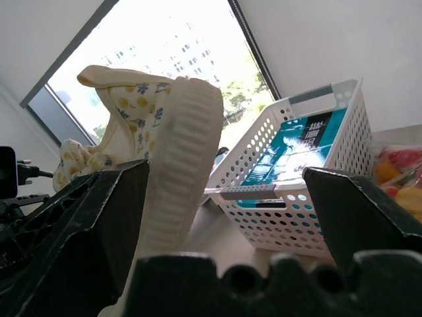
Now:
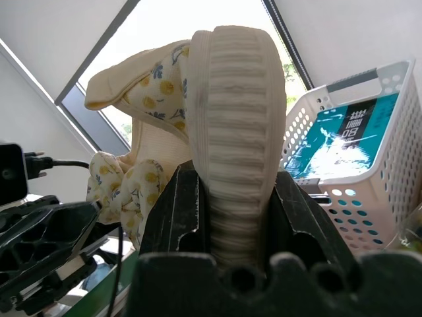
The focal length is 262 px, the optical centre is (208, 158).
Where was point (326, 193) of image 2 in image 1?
[281, 198]
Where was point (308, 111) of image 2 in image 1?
[273, 121]
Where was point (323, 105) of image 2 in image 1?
[286, 116]
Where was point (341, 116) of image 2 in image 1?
[302, 127]
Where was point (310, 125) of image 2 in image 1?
[274, 134]
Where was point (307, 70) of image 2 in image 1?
[274, 81]
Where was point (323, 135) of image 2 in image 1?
[285, 144]
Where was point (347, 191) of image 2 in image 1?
[299, 196]
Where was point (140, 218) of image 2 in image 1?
hidden
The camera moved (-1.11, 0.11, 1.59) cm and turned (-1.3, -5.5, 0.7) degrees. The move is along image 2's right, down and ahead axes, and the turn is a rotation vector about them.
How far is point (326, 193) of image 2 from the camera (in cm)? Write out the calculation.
In image 1: (281, 198)
Lens distortion: small
Corrected for the turn = (281, 198) rotated by (1.3, 5.5, -0.7) degrees = (309, 192)
Disparity in x = 309 - 326 = -17 px
Pixels from centre = 309 - 208 = 101 px
Depth = (focal length × move right - pixels from centre × move ahead) / disparity = (262 × (-1.11) - 101 × 1.59) / (-17) = (-290.82 - 160.59) / (-17) = -451.41 / (-17) = 26.6 cm
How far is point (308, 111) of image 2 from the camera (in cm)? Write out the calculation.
In image 1: (273, 121)
Lens distortion: small
Corrected for the turn = (273, 121) rotated by (1.3, 5.5, -0.7) degrees = (300, 113)
Disparity in x = 300 - 308 = -8 px, too small to triangulate
Depth by eye ≈ 48.4 cm
